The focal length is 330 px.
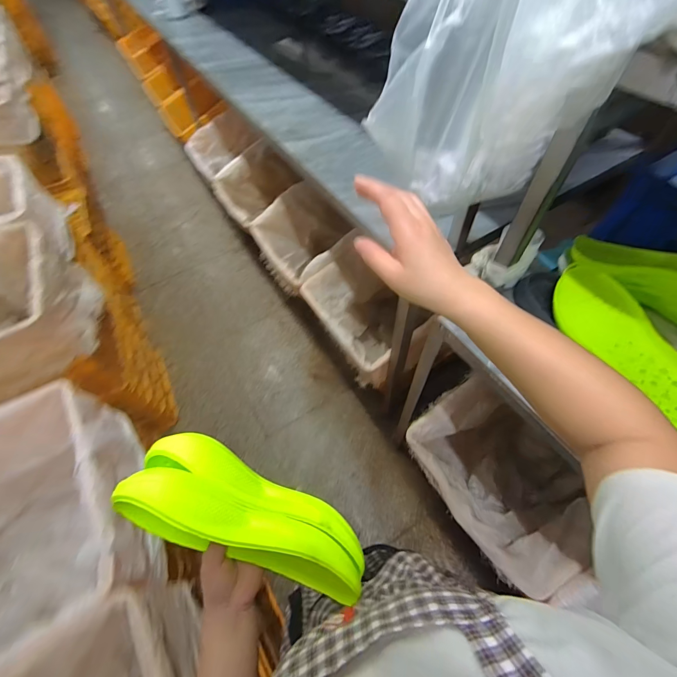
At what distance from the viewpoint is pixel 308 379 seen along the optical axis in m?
1.627

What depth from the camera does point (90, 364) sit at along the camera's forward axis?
3.642ft

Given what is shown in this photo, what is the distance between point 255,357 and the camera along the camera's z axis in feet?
5.565

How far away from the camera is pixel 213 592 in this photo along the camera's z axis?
1.209ft

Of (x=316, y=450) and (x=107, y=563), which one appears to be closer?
(x=107, y=563)

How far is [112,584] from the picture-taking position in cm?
54.6

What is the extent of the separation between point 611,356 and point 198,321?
1826 millimetres

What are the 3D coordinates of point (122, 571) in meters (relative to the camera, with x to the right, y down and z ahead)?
(-0.380, 0.410, 0.576)

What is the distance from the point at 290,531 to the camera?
356 millimetres

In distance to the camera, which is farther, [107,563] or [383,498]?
[383,498]

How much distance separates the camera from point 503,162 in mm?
431

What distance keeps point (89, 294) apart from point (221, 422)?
739 mm

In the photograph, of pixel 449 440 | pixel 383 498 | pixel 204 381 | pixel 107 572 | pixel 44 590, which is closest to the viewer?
pixel 107 572

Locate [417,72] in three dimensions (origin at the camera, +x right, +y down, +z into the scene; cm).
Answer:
(8.3, -28.1, 34.6)

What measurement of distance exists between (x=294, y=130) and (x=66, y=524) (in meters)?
1.313

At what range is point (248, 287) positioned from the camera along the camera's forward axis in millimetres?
1988

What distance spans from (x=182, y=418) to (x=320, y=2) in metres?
2.168

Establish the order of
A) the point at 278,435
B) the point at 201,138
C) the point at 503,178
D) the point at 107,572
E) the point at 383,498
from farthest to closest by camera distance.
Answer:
the point at 201,138, the point at 278,435, the point at 383,498, the point at 107,572, the point at 503,178

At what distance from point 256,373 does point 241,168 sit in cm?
109.4

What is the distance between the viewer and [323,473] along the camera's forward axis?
4.501 feet

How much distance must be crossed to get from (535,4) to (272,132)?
95.2 cm

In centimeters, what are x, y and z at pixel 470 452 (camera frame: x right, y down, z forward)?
(44.6, 38.7, 110.7)

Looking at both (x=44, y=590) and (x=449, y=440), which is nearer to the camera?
(x=44, y=590)
